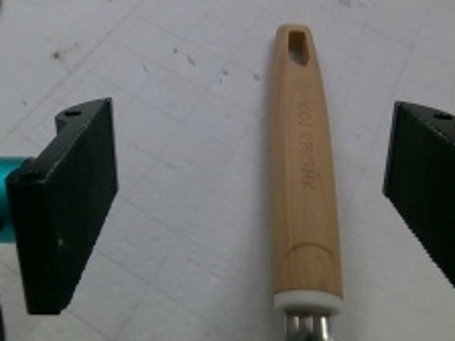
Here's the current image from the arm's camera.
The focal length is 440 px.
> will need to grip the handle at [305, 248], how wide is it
2.0 centimetres.
